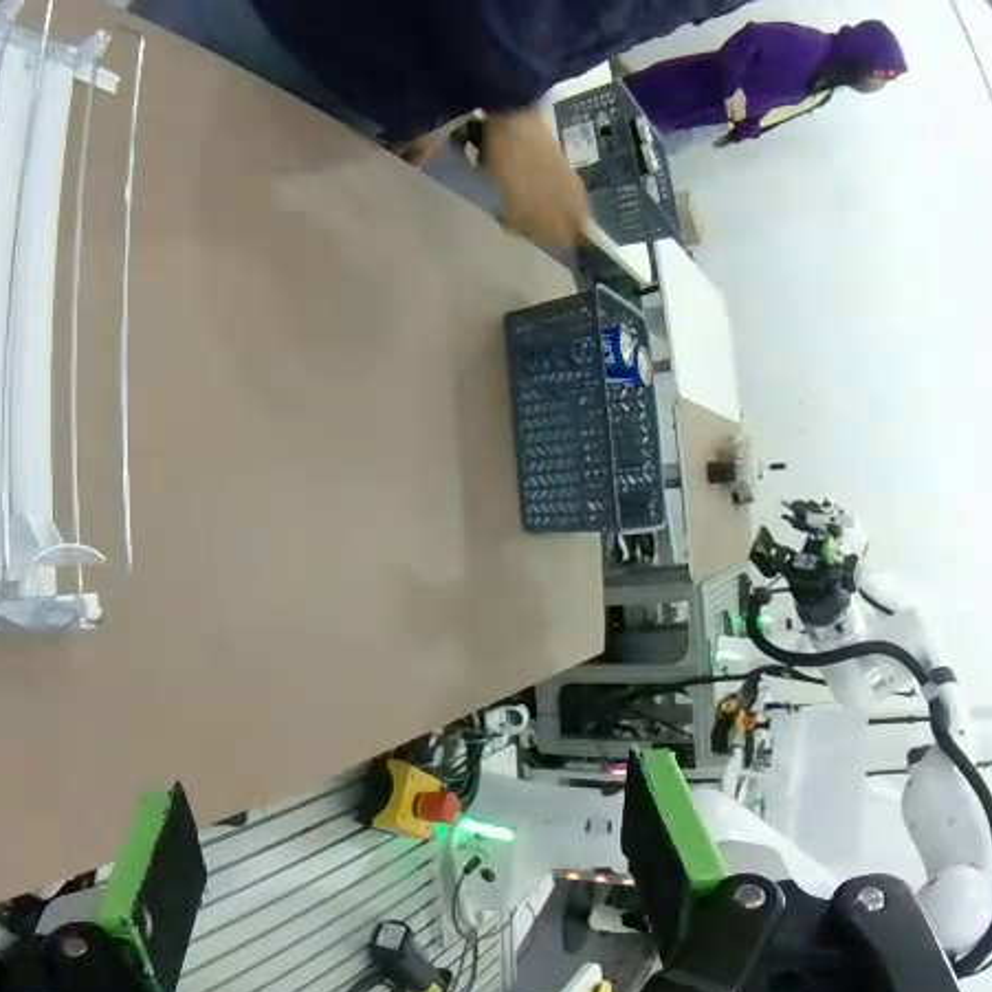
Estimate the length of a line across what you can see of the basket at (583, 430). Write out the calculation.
Actual size ≈ 28.4 cm
Edges: (574, 295), (595, 532)
Size in pixels = √((595 - 574)² + (532 - 295)²) = 238 px
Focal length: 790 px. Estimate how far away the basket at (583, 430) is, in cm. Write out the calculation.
Depth = focal length × actual size / size in pixels = 790 × 28.4 / 238 = 94.3 cm
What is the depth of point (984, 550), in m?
3.369
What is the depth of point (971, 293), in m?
3.243
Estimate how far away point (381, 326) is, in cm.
72.8
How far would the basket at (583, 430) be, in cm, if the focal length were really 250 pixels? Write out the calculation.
Depth = focal length × actual size / size in pixels = 250 × 28.4 / 238 = 29.8 cm
